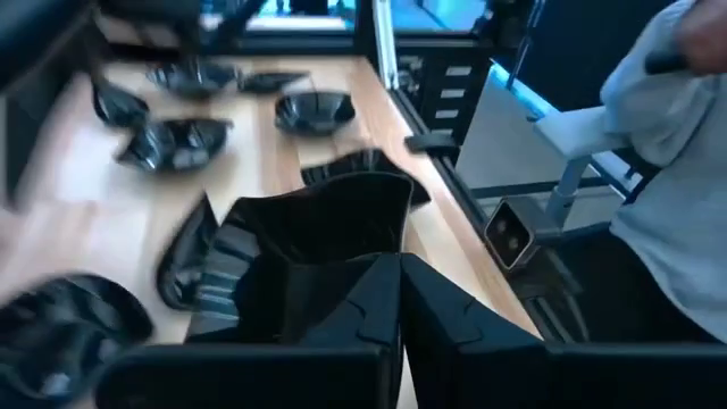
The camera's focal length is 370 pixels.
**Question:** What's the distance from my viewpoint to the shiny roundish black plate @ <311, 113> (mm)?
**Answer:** ~412 mm

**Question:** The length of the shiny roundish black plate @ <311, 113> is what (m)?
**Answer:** ~0.087 m

